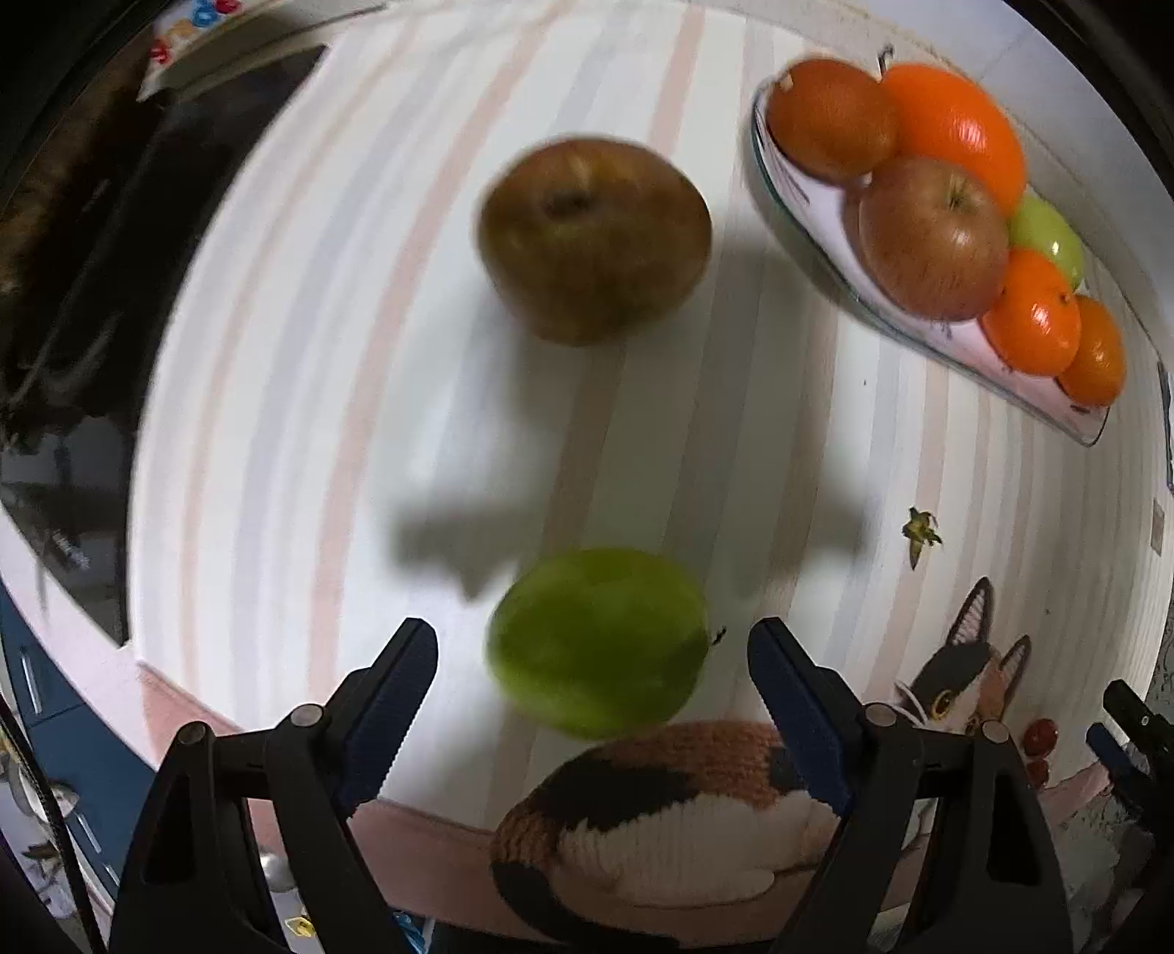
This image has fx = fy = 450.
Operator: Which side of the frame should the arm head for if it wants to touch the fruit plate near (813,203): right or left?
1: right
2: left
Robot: 1
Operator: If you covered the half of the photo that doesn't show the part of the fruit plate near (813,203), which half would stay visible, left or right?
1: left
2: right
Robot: 2
